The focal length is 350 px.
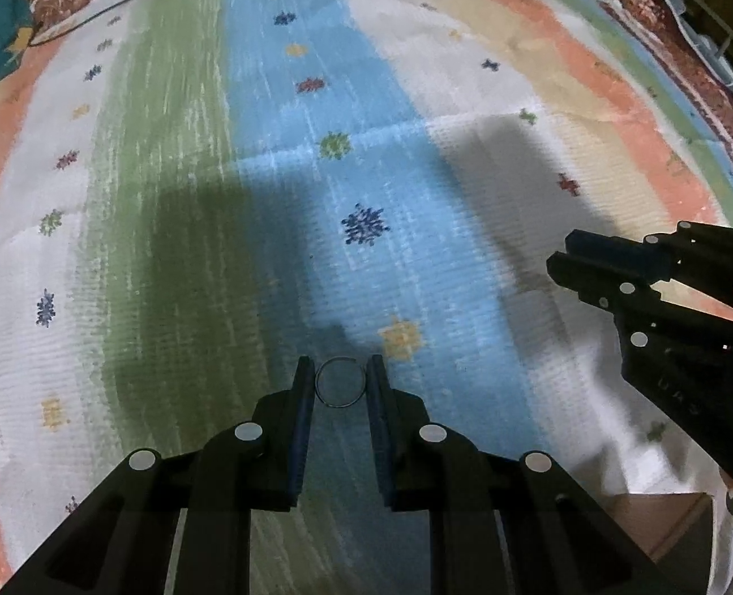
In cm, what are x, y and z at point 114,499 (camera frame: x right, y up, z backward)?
(-4.9, -4.2, -4.7)

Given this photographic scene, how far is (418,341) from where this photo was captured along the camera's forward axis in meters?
0.158

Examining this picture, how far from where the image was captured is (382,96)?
0.201 metres

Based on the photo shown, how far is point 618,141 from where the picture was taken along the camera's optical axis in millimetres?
219

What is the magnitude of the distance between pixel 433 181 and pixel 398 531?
17.7 cm

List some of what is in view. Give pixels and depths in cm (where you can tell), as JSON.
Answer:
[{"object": "striped bedspread", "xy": [277, 148], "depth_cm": 18.2}, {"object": "plain thin ring", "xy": [340, 383]}]

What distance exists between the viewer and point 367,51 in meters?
0.217

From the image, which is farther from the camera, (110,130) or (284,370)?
(110,130)

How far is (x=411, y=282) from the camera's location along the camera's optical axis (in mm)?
165

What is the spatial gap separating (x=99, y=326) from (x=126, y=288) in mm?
25

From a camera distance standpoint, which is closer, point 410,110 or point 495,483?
point 495,483

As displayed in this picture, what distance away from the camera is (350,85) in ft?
0.664

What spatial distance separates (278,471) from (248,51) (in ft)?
0.915

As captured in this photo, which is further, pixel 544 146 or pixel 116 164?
pixel 544 146

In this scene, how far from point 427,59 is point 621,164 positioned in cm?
17.7

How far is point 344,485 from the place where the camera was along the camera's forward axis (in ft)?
0.435

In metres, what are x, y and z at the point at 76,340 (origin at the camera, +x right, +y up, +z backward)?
(-0.148, -0.024, -0.132)

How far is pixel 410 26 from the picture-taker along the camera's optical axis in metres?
0.235
